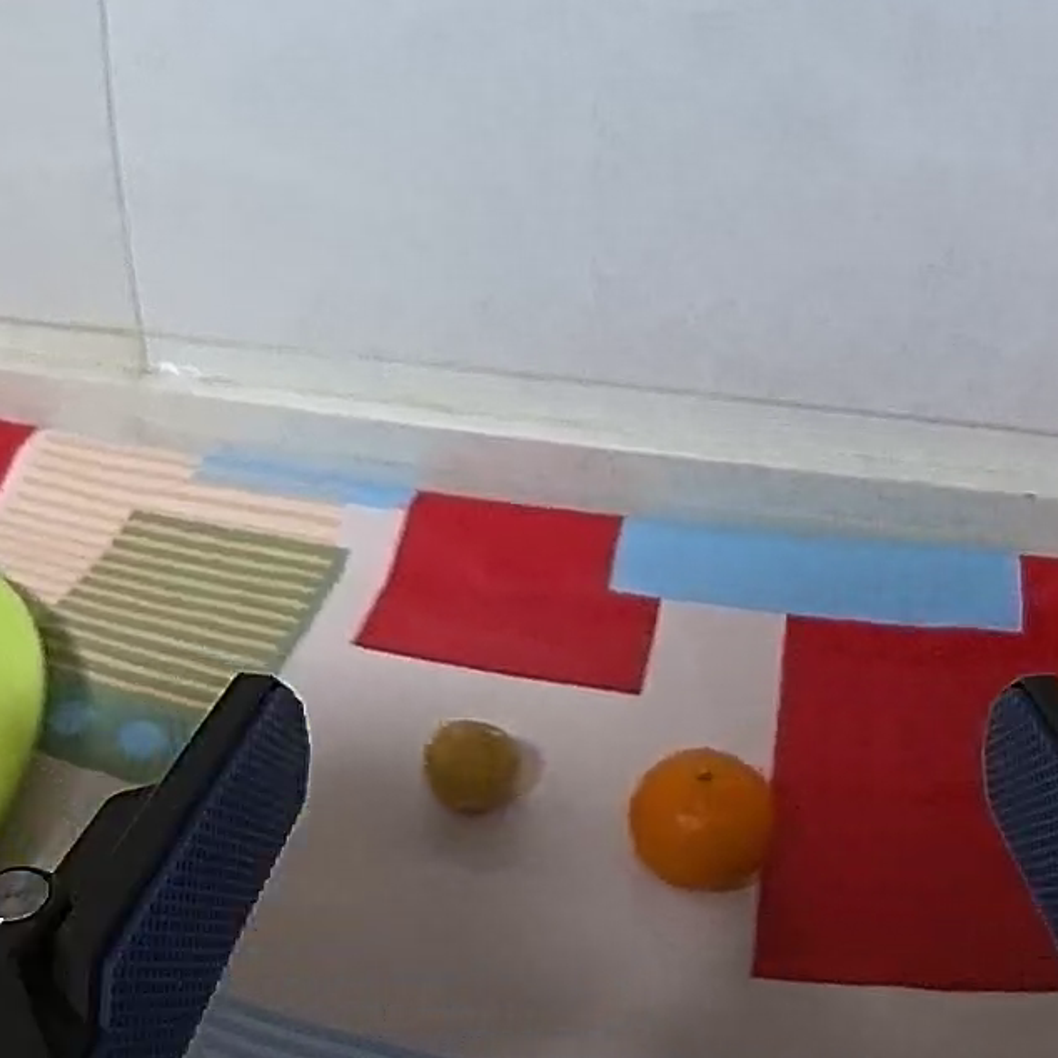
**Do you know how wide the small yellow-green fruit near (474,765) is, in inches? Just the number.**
1.3

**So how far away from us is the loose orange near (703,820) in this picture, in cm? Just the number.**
26.2

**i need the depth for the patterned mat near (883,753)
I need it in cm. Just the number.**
31.8

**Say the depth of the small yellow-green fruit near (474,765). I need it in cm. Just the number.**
28.7

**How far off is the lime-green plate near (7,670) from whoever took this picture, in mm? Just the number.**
298

